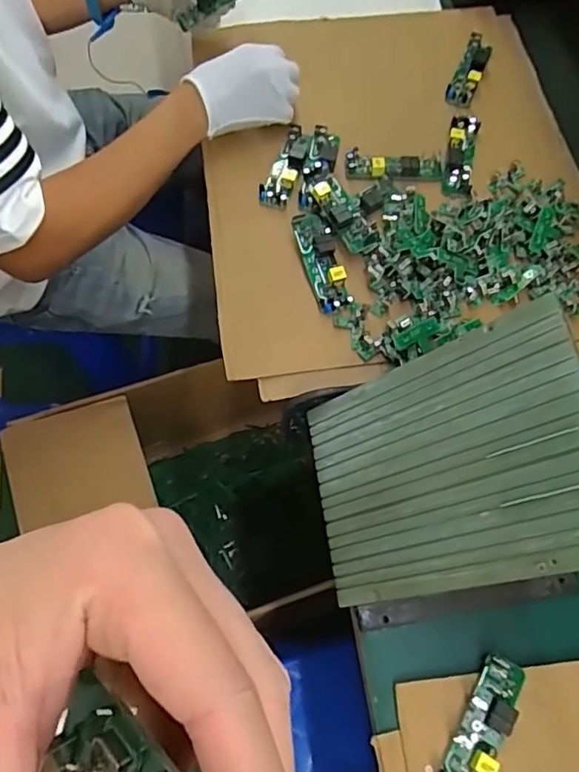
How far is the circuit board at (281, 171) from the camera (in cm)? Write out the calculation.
Edge pixels: (301, 126), (264, 206)
Actual size: about 10.2 cm
Size in pixels = sqrt((301 - 264)^2 + (206 - 126)^2) = 88 px
Focal length: about 570 px
Depth = focal length * actual size / size in pixels = 570 * 10.2 / 88 = 66.1 cm
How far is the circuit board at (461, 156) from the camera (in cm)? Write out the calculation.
Edge pixels: (466, 116), (455, 196)
Actual size: about 9.6 cm
Size in pixels = sqrt((466 - 455)^2 + (196 - 116)^2) = 81 px
Depth = focal length * actual size / size in pixels = 570 * 9.6 / 81 = 67.6 cm
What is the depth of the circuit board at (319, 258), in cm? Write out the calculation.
Edge pixels: (306, 213), (337, 310)
Actual size: about 11.0 cm
Size in pixels = sqrt((337 - 306)^2 + (310 - 213)^2) = 102 px
Depth = focal length * actual size / size in pixels = 570 * 11.0 / 102 = 61.5 cm
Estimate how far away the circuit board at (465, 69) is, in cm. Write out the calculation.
Edge pixels: (481, 34), (449, 104)
Actual size: about 10.0 cm
Size in pixels = sqrt((481 - 449)^2 + (104 - 34)^2) = 77 px
Depth = focal length * actual size / size in pixels = 570 * 10.0 / 77 = 74.0 cm
